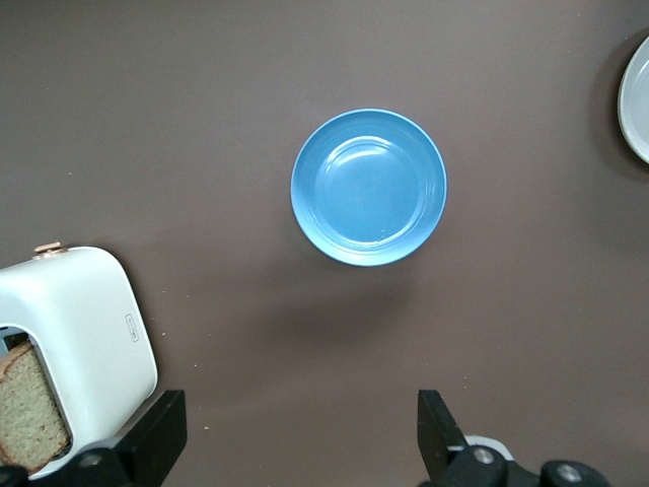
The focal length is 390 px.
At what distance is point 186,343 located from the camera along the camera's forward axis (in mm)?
561

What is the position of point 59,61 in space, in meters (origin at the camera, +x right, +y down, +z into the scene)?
(-0.340, -0.236, 0.493)

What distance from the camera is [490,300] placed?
55.5 cm

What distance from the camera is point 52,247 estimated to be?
1.599ft

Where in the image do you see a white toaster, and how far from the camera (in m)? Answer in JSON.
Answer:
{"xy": [87, 336], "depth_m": 0.427}

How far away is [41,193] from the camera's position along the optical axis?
1.710 ft

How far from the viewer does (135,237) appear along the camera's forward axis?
533mm

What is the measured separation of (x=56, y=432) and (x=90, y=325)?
0.110 metres

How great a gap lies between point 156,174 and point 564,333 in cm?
61.3

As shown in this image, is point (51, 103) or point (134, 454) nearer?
point (134, 454)

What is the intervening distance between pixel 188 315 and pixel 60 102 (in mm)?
322

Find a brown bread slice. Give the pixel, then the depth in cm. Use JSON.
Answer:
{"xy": [25, 405], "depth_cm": 37.0}

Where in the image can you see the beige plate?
[639,101]

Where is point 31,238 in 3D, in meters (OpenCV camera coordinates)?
(-0.405, -0.012, 0.532)

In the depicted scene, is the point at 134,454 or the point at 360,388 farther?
the point at 360,388

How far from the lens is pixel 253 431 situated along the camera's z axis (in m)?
0.588

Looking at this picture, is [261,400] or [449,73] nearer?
[449,73]

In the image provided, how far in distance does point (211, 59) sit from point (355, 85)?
0.608 feet

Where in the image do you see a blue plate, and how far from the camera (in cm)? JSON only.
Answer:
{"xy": [368, 188], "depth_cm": 51.9}

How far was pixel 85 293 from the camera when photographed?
441 millimetres

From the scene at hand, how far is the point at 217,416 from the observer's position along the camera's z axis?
583mm
